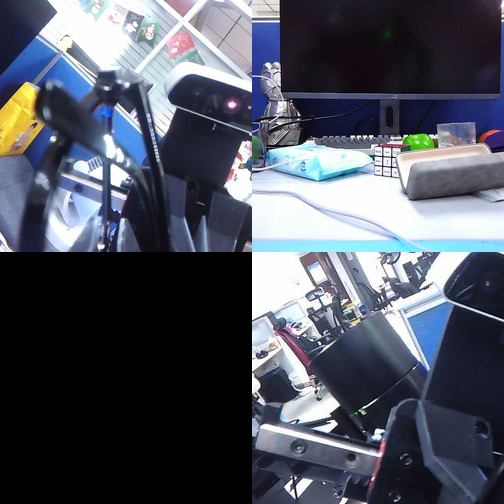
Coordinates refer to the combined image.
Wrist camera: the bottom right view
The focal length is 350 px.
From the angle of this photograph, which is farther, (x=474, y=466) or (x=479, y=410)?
(x=479, y=410)

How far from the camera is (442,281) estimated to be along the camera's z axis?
0.434 feet

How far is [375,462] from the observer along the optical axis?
14.2 cm

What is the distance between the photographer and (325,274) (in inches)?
213.01

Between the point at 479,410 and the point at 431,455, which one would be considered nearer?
the point at 431,455

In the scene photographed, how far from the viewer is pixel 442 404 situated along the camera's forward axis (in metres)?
0.151

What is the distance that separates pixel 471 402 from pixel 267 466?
11.17 inches

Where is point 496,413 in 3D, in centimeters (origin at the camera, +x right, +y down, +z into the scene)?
(5.2, 1.5, 15.0)

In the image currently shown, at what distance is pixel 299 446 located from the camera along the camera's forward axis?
146 mm

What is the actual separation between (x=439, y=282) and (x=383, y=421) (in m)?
0.109

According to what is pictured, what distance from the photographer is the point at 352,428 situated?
0.244 metres

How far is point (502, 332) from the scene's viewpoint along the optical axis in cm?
14.3

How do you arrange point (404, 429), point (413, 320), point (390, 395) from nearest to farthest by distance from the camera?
1. point (404, 429)
2. point (390, 395)
3. point (413, 320)

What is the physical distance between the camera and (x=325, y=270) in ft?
17.738

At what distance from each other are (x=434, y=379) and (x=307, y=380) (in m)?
4.048

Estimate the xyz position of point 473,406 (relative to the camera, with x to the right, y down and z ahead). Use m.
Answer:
(0.041, 0.012, 0.151)

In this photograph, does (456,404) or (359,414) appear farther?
(359,414)

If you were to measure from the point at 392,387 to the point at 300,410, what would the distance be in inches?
141.40

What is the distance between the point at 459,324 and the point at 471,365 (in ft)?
0.060

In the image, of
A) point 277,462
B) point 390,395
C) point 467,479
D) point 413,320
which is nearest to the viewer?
point 467,479

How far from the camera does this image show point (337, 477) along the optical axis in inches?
10.85

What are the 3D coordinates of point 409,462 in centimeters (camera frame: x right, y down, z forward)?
(1.2, 3.1, 13.0)

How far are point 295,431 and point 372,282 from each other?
5.274 metres
